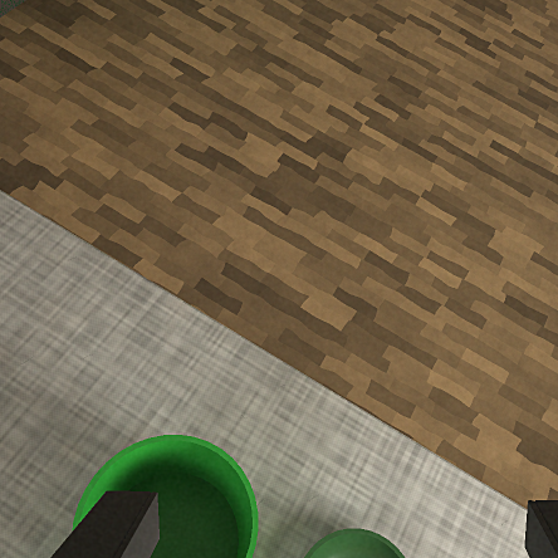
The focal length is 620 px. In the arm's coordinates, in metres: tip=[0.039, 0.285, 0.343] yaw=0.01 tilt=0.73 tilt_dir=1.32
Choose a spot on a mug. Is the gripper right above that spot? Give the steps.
Mug: at (189, 504)
Going straight down, the gripper lands: below the picture
Error right in the picture ≈ -0.029 m
Error up in the picture ≈ 0.046 m
Picture right, in the arm's axes = (cos(yaw), sin(yaw)) = (cos(0.01), sin(0.01)) = (1.000, 0.010)
Picture up, in the arm's axes = (-sin(yaw), cos(yaw)) = (-0.010, 1.000)
Move = error right · picture right + error up · picture up = -0.029 · (1.000, 0.010) + 0.046 · (-0.010, 1.000) = (-0.029, 0.046) m
New position = tip + move = (0.039, 0.285) + (-0.029, 0.046) = (0.010, 0.331) m
Length of the move = √((-0.029)² + 0.046²) = 0.054 m
Lined up (within 0.02 m)? 0.054 ≥ 0.02, so no
